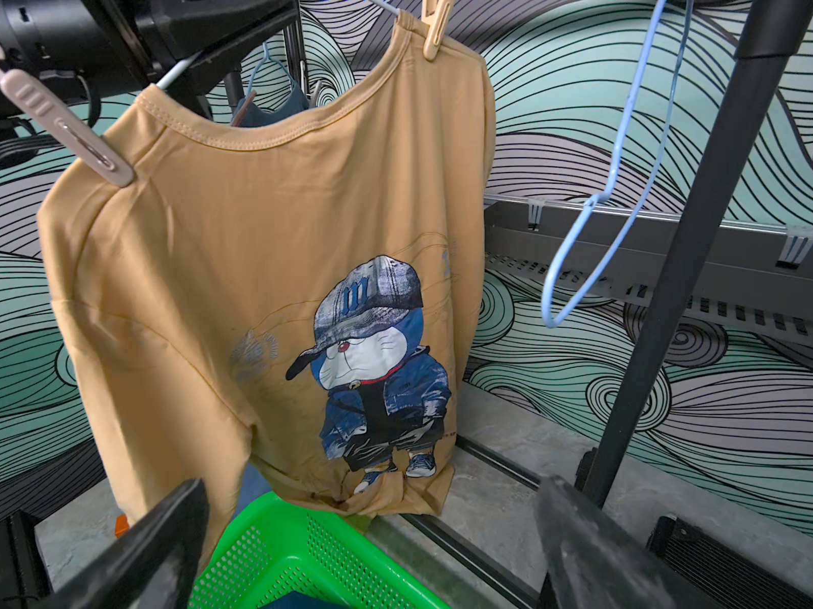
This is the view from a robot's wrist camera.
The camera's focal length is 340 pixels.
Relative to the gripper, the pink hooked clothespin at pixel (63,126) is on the left.
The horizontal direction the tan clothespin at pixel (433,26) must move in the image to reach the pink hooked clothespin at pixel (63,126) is left.
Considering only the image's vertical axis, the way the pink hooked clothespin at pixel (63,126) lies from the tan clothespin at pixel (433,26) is down.
